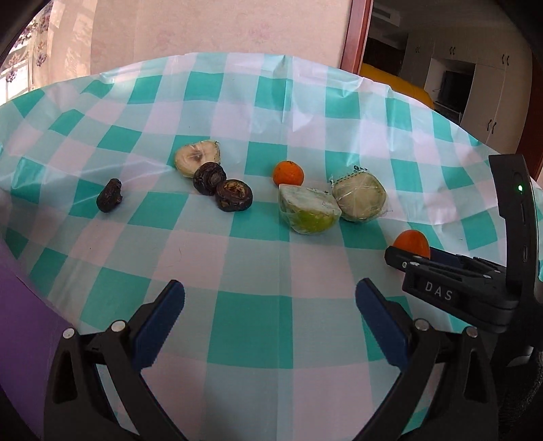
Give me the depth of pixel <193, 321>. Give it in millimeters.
Close to 130 millimeters.
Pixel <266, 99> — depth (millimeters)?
Around 281 millimeters.
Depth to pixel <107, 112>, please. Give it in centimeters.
The camera is 22.8 centimeters from pixel <107, 112>.
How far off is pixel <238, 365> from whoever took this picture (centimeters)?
The depth is 11.2 centimeters.
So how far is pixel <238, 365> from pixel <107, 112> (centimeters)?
I'd say 38.8 centimeters.
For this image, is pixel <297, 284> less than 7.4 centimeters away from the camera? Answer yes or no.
No
